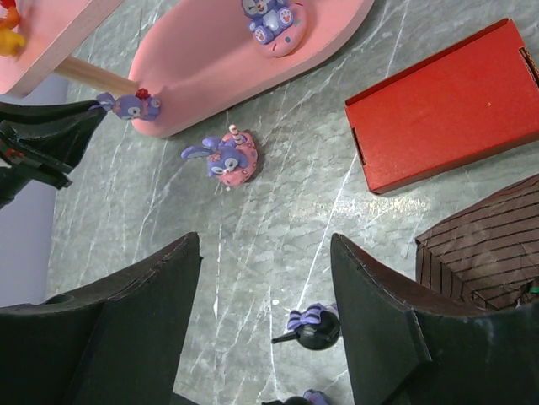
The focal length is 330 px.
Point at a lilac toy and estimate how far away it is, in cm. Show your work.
Pixel: (141, 105)
Opposite edges: (100, 103), (159, 105)
Size in the image = √((159 − 100)² + (105 − 103)²) = 59 px
Real size ≈ 7.7 cm
Depth = focal length × real size ÷ size in the image = 330 × 7.7 ÷ 59 = 43.1 cm
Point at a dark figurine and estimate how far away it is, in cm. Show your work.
Pixel: (315, 328)
Opposite edges: (306, 310), (306, 348)
Size in the image = 348 − 310 = 38 px
Real size ≈ 3.0 cm
Depth = focal length × real size ÷ size in the image = 330 × 3.0 ÷ 38 = 26.1 cm
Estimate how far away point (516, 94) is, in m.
0.215
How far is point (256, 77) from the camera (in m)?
0.351
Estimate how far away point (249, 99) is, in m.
0.393
